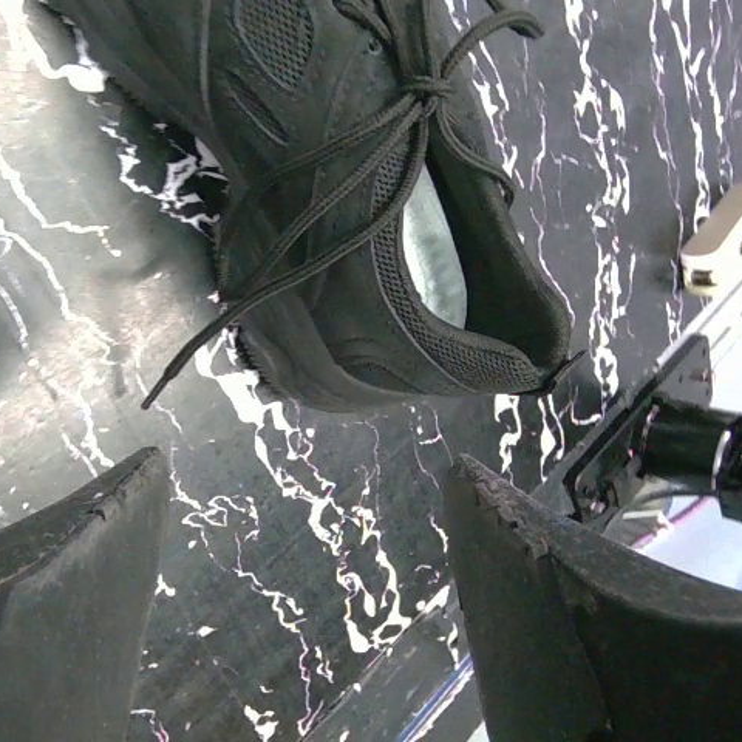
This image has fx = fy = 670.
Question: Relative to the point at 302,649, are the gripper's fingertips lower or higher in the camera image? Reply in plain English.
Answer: The gripper's fingertips are higher in the camera image.

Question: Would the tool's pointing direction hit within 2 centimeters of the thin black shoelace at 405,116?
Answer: No

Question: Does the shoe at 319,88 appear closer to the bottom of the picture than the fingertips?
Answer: No.

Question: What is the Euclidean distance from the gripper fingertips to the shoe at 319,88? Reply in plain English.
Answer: The shoe at 319,88 sits 10.1 centimeters from the gripper's fingertips.

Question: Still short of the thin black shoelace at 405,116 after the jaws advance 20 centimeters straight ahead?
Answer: No

